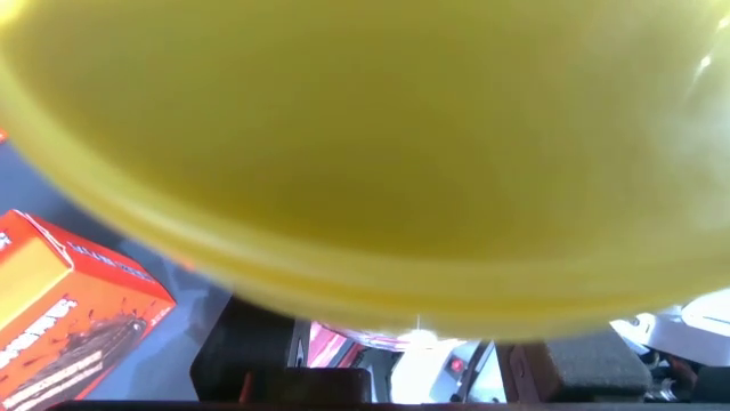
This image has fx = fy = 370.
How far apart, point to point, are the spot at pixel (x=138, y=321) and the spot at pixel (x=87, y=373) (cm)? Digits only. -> 3.5
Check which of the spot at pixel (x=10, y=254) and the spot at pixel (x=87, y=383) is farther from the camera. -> spot at pixel (x=87, y=383)
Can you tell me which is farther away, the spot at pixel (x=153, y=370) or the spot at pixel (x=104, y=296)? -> spot at pixel (x=153, y=370)
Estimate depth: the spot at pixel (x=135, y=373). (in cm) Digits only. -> 21.3
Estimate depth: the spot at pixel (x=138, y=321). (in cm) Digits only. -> 20.5
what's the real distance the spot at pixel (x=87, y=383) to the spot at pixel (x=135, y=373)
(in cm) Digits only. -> 2.3
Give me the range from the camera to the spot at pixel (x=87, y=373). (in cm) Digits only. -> 19.7
